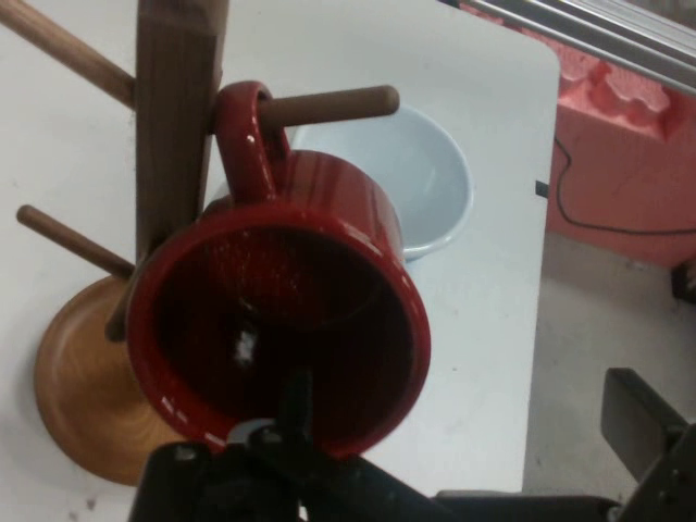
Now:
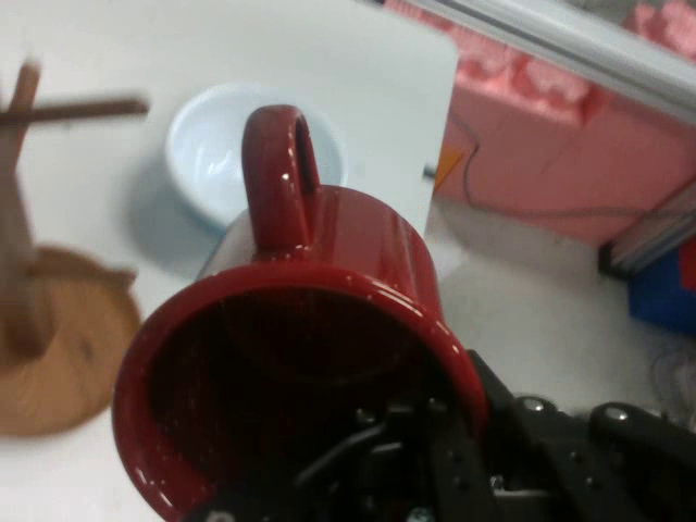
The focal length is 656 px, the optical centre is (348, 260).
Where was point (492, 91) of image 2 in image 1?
[569, 105]
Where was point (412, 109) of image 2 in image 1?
[518, 120]
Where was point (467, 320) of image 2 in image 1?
[538, 346]
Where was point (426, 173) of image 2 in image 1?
[538, 191]
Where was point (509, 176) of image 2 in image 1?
[581, 195]
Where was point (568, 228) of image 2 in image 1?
[640, 250]
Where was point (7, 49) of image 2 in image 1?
hidden
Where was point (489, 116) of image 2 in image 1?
[565, 133]
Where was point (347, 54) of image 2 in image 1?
[447, 65]
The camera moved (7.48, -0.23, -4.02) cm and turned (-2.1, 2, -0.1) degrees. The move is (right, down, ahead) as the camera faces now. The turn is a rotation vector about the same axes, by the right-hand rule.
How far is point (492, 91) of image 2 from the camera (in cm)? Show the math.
In image 1: (569, 105)
Lens distortion: small
Without the rotation = (569, 105) rotated by (2.1, -2, 0.1) degrees = (546, 82)
Parallax in x = 546 - 492 = 54 px
Pixels from centre = 546 - 348 = 198 px
Depth = (focal length · move right - pixels from centre · move ahead) / parallax = (656 · 7.48 - 198 · (-4.02)) / 54 = (4906.88 - (-795.96)) / 54 = 5702.84 / 54 = 105.6 cm
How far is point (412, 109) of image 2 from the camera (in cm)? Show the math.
In image 1: (518, 120)
Lens distortion: small
Without the rotation = (518, 120) rotated by (2.1, -2, 0.1) degrees = (495, 96)
Parallax in x = 495 - 412 = 83 px
Pixels from centre = 495 - 348 = 147 px
Depth = (focal length · move right - pixels from centre · move ahead) / parallax = (656 · 7.48 - 147 · (-4.02)) / 83 = (4906.88 - (-590.94)) / 83 = 5497.82 / 83 = 66.2 cm
